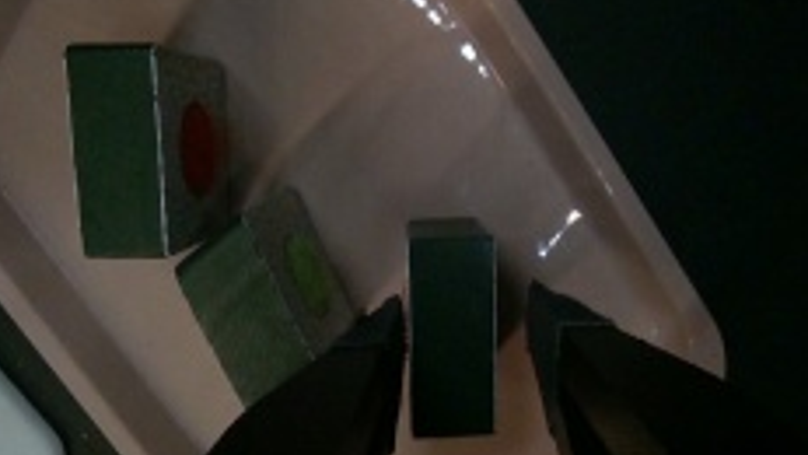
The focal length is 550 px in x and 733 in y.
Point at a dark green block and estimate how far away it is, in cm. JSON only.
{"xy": [456, 376], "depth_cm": 12.9}
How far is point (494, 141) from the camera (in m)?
0.16
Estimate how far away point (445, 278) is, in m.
0.13
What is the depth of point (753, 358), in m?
0.17
